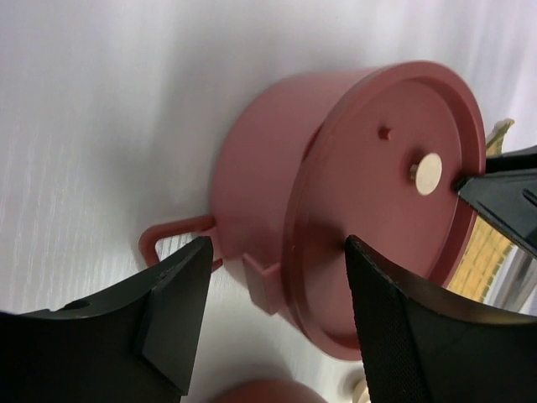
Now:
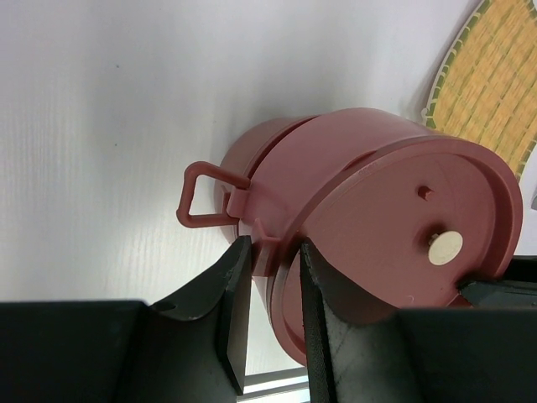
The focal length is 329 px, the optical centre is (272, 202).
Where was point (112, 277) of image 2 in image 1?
out of view
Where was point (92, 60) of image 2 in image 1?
out of view
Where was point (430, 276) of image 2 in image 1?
moved
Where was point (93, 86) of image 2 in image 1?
out of view
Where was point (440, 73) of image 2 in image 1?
hidden
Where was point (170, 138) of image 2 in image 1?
out of view
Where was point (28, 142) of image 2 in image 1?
out of view
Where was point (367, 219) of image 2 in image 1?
moved
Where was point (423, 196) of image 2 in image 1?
moved
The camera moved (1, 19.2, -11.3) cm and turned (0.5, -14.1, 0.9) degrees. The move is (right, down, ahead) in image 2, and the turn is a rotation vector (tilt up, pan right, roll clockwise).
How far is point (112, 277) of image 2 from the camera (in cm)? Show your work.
In image 1: out of view, so can't triangulate
Depth ≈ 29.0 cm
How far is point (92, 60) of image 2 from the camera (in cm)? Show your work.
In image 1: out of view, so can't triangulate
Depth ≈ 24.9 cm
